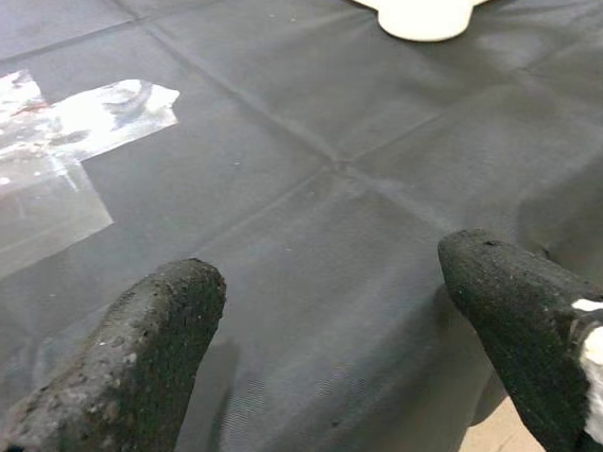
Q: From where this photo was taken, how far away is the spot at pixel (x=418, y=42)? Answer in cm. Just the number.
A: 24.6
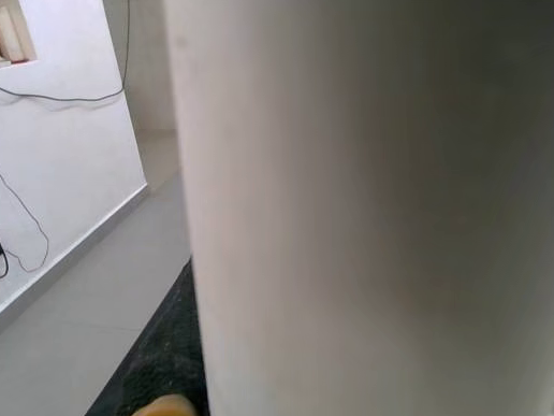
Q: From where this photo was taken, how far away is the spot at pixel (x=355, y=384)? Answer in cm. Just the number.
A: 6.2
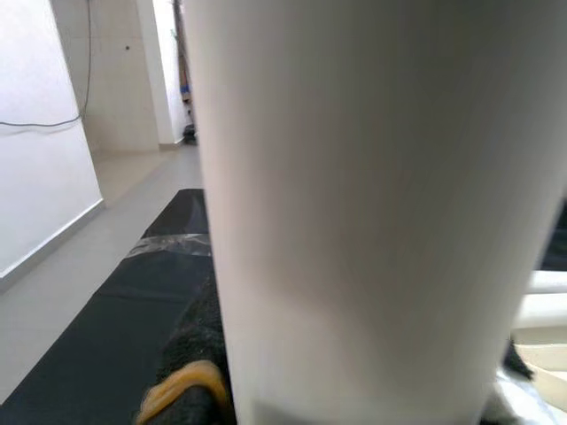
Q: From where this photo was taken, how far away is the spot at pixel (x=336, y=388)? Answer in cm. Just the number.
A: 6.2
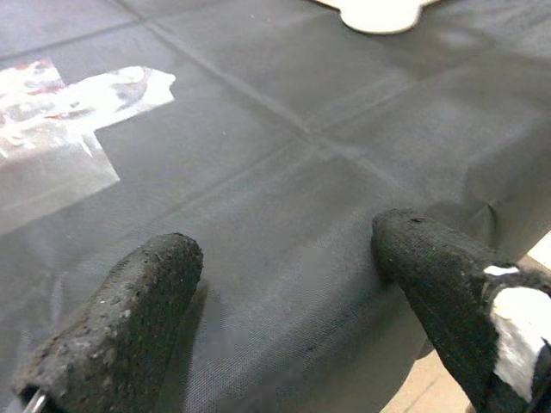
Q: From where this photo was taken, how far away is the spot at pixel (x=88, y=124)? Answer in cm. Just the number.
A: 18.4
